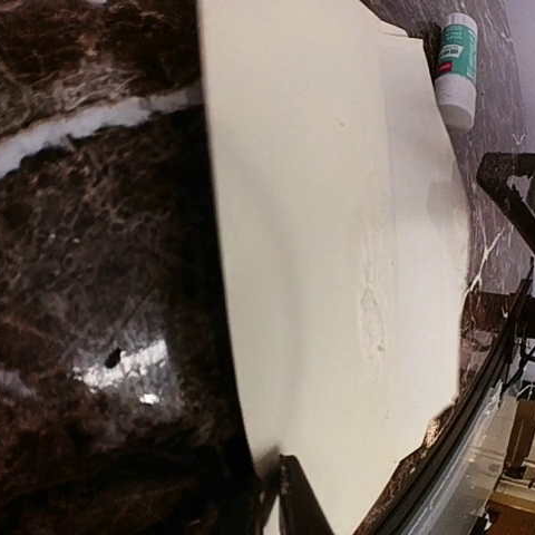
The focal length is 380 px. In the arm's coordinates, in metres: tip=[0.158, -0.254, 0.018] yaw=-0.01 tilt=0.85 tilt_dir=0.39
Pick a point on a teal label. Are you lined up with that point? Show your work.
Teal label: pixel (457, 55)
Where the gripper would land if it went straight down: (270, 471)
Offset right in the image: about 0.142 m
Offset up in the image: about 0.157 m
Image right, in the arm's axes = (cos(yaw), sin(yaw)) = (cos(-0.01), sin(-0.01)) = (1.000, -0.010)
Image up, in the arm's axes = (-sin(yaw), cos(yaw)) = (0.010, 1.000)
Move = offset right * image right + offset up * image up = 0.142 * (1.000, -0.010) + 0.157 * (0.010, 1.000) = (0.144, 0.156) m
New position = tip + move = (0.158, -0.254) + (0.144, 0.156) = (0.302, -0.098) m
Distance to move = sqrt(0.144^2 + 0.156^2) = 0.212 m
Lined up (within 0.02 m)? 0.212 >= 0.02, so no
